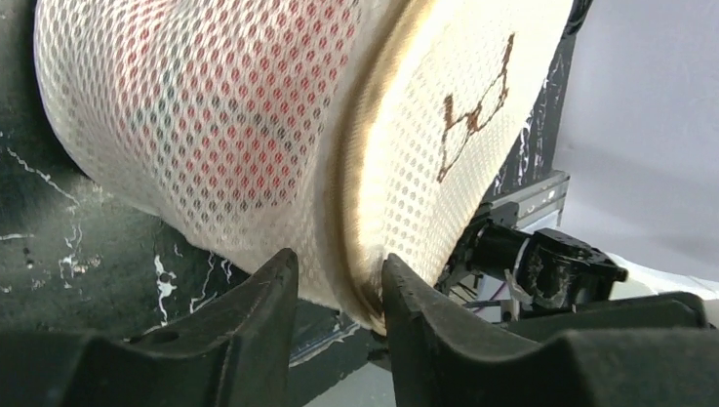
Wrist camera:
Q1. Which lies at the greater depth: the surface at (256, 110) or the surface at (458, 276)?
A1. The surface at (458, 276).

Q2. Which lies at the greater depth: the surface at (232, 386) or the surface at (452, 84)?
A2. The surface at (452, 84).

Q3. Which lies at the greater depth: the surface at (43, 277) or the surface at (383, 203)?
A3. The surface at (43, 277).

